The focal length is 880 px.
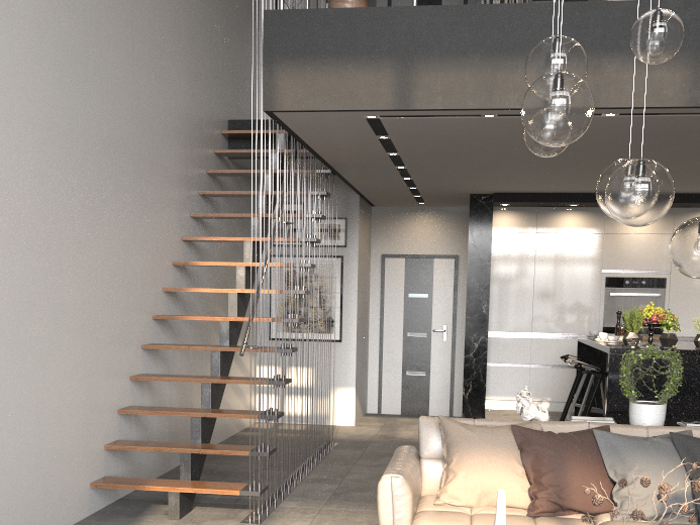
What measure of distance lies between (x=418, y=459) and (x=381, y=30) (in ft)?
8.54

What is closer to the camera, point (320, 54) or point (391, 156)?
point (320, 54)

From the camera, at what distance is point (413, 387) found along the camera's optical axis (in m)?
11.3

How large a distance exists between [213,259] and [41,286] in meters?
3.48

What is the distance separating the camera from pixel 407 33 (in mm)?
5638

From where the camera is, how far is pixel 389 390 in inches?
446

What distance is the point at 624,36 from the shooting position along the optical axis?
17.9 feet

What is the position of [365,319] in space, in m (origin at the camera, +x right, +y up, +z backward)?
(0.19, -0.71, -11.02)

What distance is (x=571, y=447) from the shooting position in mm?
4671

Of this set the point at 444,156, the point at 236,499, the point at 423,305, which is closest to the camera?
the point at 236,499

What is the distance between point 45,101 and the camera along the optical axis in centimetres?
541

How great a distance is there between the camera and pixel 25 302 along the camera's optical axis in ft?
16.6

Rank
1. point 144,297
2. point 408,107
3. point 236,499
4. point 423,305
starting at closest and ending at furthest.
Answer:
point 408,107 < point 236,499 < point 144,297 < point 423,305

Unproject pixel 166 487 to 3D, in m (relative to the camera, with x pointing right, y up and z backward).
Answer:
(-1.23, -1.49, -5.74)

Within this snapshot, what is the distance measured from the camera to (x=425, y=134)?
6450 mm

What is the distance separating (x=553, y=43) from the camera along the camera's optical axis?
3.25 m

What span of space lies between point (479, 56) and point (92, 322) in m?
3.00

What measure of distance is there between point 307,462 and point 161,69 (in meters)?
3.48

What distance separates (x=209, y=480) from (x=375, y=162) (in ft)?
9.91

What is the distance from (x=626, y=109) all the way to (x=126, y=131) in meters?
3.45

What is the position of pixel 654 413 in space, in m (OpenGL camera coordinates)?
(1.81, -0.89, -5.19)

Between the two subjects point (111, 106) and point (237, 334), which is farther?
point (237, 334)

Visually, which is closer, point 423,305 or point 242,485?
point 242,485
